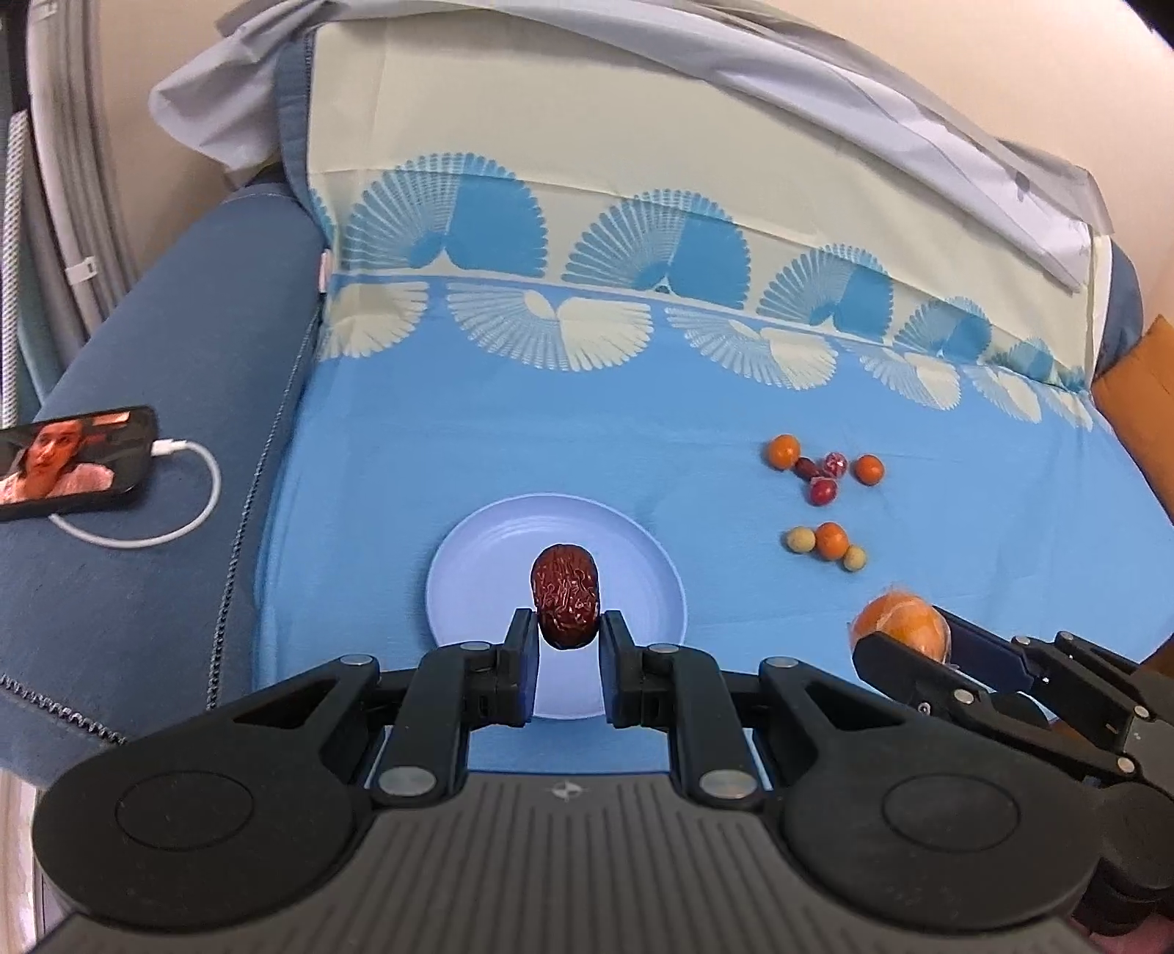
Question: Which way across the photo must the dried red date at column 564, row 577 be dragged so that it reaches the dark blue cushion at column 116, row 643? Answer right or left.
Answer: left

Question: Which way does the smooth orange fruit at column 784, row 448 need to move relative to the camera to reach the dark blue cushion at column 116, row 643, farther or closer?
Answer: closer

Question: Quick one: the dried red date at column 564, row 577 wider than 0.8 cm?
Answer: Yes.

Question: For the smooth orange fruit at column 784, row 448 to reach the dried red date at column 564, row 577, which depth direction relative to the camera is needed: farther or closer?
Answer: closer

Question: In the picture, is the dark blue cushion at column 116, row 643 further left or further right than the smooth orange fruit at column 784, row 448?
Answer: left

